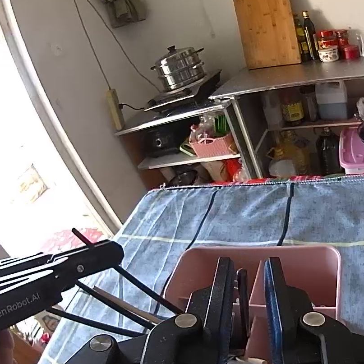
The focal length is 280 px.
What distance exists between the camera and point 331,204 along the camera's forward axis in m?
0.401

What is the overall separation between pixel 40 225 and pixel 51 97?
84.27 inches

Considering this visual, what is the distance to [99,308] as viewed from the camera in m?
0.451

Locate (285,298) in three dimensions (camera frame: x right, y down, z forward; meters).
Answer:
(0.034, 0.040, 0.084)

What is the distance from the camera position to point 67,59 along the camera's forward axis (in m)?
1.313

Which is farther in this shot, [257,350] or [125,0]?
[125,0]

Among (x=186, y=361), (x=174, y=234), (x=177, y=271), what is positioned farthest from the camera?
(x=174, y=234)

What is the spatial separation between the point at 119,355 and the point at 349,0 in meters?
1.554

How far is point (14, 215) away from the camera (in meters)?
3.406

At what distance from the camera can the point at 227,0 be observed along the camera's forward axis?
4.269 feet

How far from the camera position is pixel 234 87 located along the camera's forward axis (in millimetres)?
1204

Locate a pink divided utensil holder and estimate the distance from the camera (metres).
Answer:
(301, 270), 0.217 metres

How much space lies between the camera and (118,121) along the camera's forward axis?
1566mm

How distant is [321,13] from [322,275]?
1421 mm

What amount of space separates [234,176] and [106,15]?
4.279 ft

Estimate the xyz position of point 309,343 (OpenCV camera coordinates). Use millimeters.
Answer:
(34, 47, 63)

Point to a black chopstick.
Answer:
(243, 302)

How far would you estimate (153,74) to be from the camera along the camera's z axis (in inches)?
71.06

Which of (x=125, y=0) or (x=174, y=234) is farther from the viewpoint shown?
(x=125, y=0)
